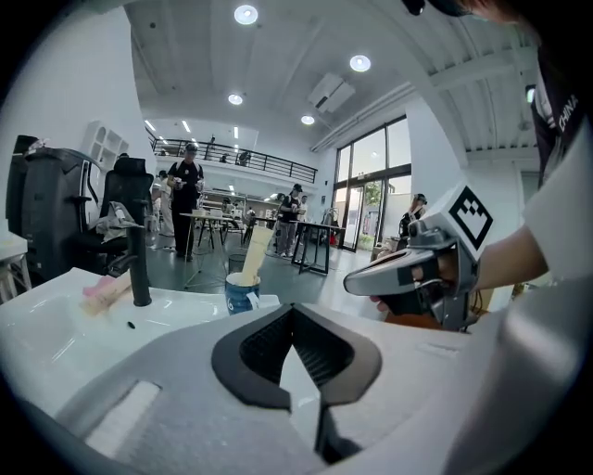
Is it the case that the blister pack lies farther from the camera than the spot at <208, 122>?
I can't see the blister pack here.
Work out how far the spot at <247, 113> is from the camera's viewpoint.
Somewhere near 4.60 m.
